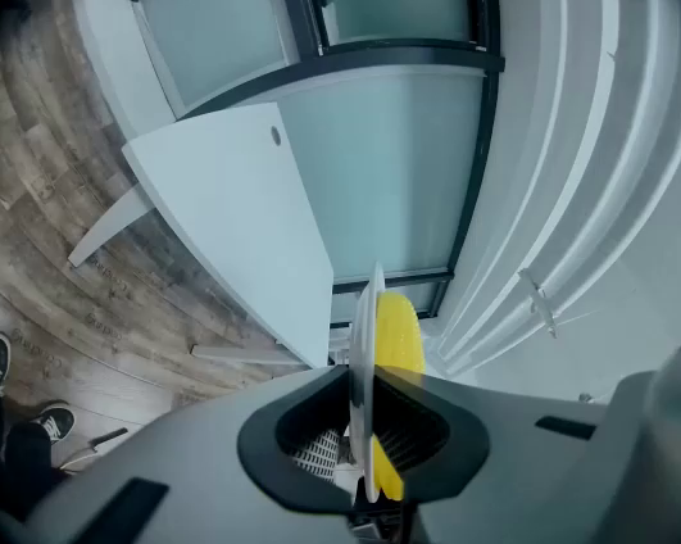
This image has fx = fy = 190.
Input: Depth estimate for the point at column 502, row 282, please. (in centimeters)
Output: 109.1 cm
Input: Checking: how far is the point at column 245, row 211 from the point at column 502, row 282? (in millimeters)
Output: 1517 mm
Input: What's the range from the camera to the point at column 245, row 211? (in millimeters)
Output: 363 mm
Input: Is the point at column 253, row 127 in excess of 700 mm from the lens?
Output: No
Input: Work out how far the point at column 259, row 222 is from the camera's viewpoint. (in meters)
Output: 0.413 m
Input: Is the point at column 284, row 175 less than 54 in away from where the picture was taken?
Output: Yes
